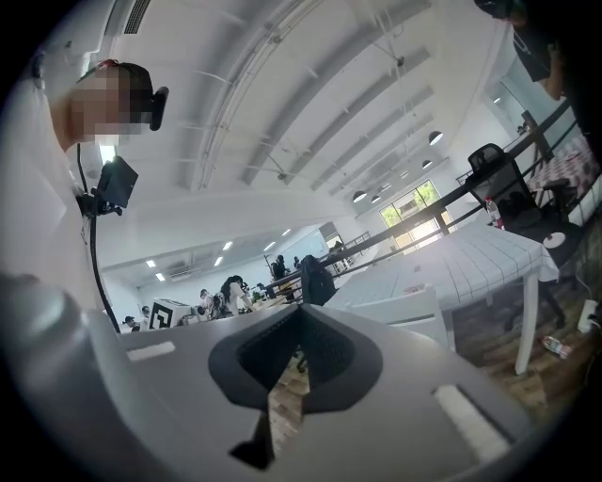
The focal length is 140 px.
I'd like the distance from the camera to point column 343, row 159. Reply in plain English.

I'd say 4.44 metres.

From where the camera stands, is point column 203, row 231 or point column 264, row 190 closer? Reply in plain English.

Looks like point column 203, row 231.

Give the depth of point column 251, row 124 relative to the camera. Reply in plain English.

It's 2.25 metres away.

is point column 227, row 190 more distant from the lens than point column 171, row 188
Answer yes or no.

yes

